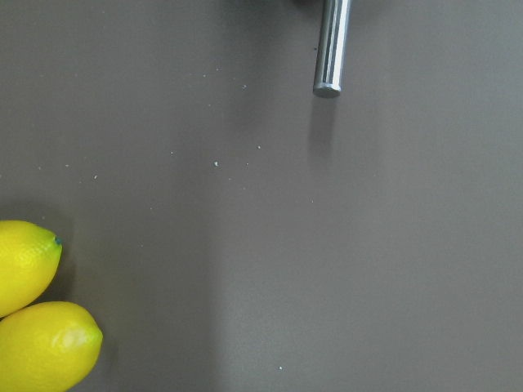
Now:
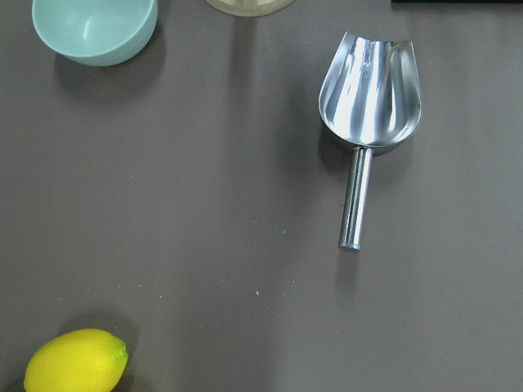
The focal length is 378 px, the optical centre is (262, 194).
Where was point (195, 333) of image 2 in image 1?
[144, 216]
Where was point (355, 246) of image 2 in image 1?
[335, 87]
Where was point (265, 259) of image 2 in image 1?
[222, 122]
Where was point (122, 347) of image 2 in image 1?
[51, 238]
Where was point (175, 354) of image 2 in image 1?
[122, 242]
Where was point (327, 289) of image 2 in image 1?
[299, 153]
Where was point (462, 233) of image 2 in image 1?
[458, 76]
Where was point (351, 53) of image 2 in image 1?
out of view
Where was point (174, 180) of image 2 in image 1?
[93, 26]
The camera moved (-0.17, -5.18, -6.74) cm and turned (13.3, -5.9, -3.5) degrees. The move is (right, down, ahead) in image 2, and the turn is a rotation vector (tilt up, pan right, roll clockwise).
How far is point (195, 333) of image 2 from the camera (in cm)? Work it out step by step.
Same point in image 1: (144, 216)
Lens distortion: small
Corrected for the turn = (144, 216) rotated by (-13.3, 5.9, 3.5) degrees = (178, 299)
Parallax in y = 299 - 333 = -34 px
Pixels from centre = 299 - 194 = 105 px
Depth = (focal length * move down - pixels from centre * move ahead) / parallax = (378 * (-5.18) - 105 * (-6.74)) / (-34) = (-1958.04 - (-707.7)) / (-34) = -1250.34 / (-34) = 36.8 cm
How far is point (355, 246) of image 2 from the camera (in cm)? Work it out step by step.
Same point in image 1: (335, 87)
Lens distortion: small
Corrected for the turn = (335, 87) rotated by (-13.3, 5.9, 3.5) degrees = (377, 182)
Parallax in y = 182 - 246 = -64 px
Pixels from centre = 182 - 194 = -12 px
Depth = (focal length * move down - pixels from centre * move ahead) / parallax = (378 * (-5.18) - (-12) * (-6.74)) / (-64) = (-1958.04 - 80.88) / (-64) = -2038.92 / (-64) = 31.9 cm
